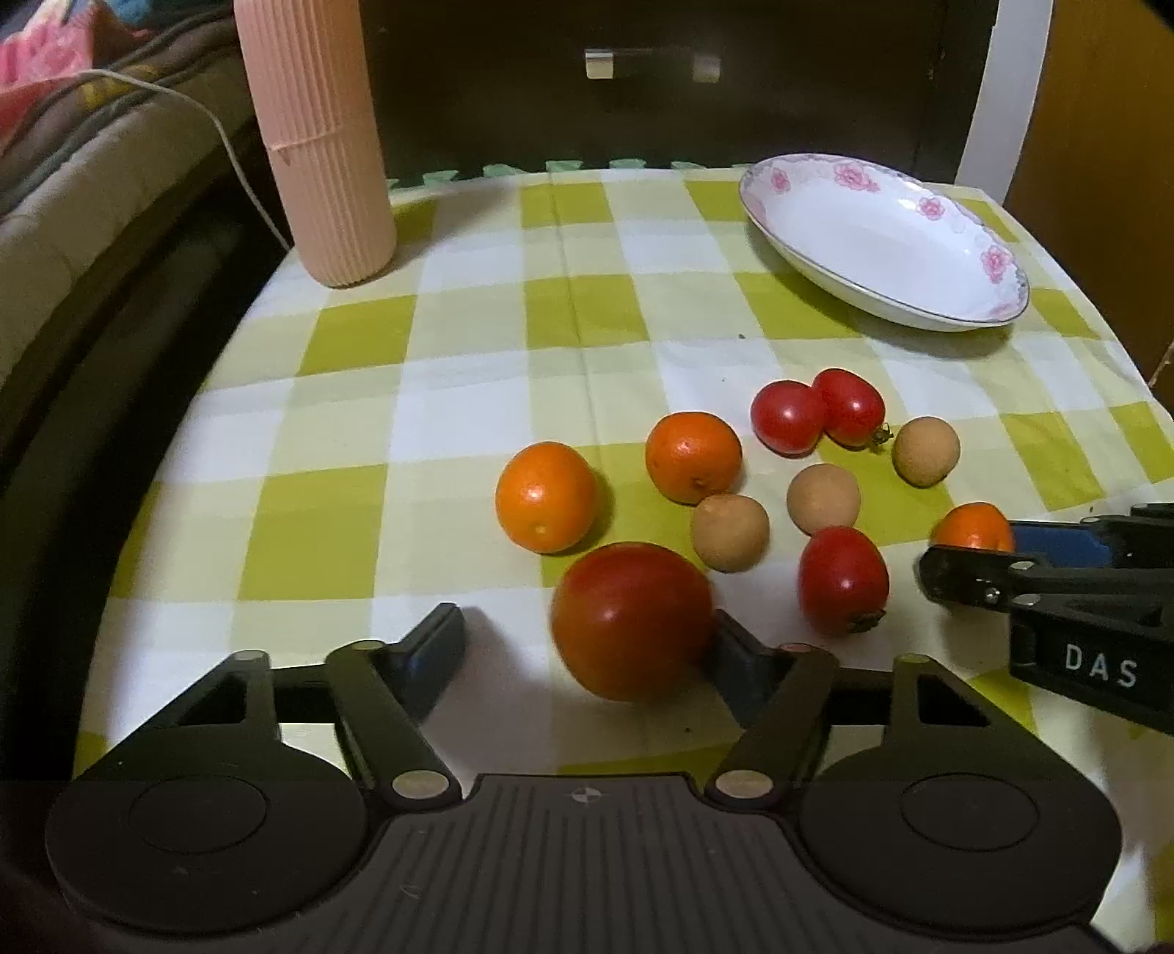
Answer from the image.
Q: quick q: the pale brown round fruit at (x=731, y=525) or the large red tomato at (x=633, y=607), which is smaller in real life?
A: pale brown round fruit
Q: If someone dragged the plate at (x=870, y=233) to the pale brown round fruit at (x=731, y=525), would that drag bring the object closer to the camera or farther from it?
A: closer
Q: quick one: in the image, would the large red tomato at (x=633, y=607) go down or up to get to the plate at (x=870, y=233)?
A: up
Q: Camera-relative depth: does the large red tomato at (x=633, y=607) move closer or farther to get to the plate at (x=870, y=233)?
A: farther
Q: Pretend the robot grabs the plate at (x=870, y=233) and brings it to the large red tomato at (x=633, y=607). Does the gripper carry it left or right in the frame?
A: left
